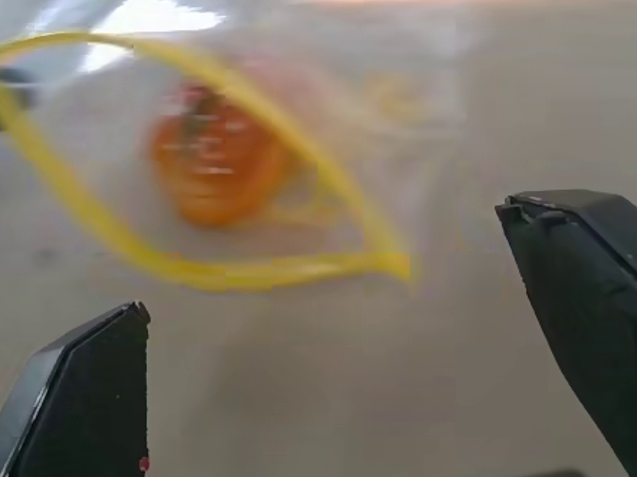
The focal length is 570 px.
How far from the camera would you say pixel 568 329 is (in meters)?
0.082

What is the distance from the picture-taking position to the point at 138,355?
0.099 metres

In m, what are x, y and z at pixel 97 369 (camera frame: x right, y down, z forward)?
(-0.033, 0.020, 0.083)

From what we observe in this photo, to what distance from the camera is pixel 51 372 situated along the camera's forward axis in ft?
0.242

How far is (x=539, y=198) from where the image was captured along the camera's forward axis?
0.093 m

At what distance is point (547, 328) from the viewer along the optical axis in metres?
0.093

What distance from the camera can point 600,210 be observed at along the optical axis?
0.081 meters

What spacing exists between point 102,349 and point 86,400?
0.036 feet

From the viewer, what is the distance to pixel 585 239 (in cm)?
7.6

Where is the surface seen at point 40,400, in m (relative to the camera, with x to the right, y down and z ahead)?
(-0.035, 0.021, 0.069)

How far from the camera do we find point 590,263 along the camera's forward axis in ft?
0.241

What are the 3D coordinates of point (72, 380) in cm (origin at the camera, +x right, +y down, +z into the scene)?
(-3.4, 2.0, 7.6)

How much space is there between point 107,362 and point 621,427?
7.2 centimetres

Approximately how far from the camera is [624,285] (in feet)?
0.225
